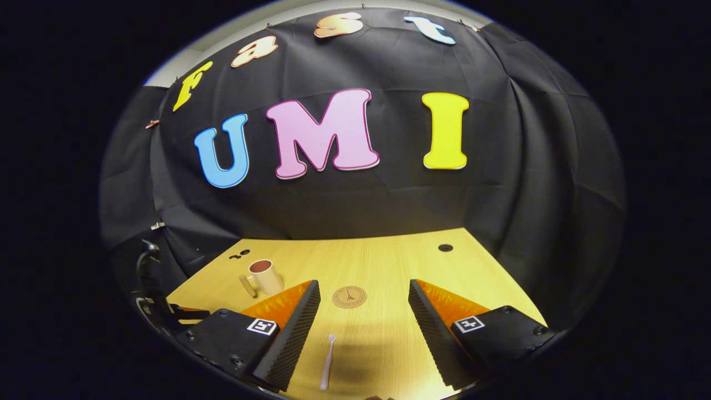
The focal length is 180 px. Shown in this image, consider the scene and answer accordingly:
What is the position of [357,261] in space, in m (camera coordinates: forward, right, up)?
(0.575, 0.005, -0.217)

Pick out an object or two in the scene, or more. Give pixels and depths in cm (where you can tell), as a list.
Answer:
- cup (264, 276): 41.3 cm
- toothbrush (328, 361)
- coaster (349, 296): 41.3 cm

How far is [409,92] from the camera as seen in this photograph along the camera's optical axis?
0.47 metres

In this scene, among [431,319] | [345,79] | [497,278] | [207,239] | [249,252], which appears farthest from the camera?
[207,239]

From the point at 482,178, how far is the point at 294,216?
0.77 m

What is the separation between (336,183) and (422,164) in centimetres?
30.8

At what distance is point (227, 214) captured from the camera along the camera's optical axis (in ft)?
2.30

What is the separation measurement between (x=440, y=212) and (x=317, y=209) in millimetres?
477

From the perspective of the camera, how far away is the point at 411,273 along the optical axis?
47.5cm

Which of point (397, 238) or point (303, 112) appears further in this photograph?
point (397, 238)

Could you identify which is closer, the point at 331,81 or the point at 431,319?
the point at 431,319

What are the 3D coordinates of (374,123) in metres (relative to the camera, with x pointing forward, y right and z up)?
(0.530, 0.059, 0.303)

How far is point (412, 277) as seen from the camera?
1.498 feet

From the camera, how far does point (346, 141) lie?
0.55 meters

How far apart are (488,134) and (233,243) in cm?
131.6

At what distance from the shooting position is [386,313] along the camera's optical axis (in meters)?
0.34

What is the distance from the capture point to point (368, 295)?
0.41 m

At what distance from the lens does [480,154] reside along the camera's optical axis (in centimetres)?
53.0
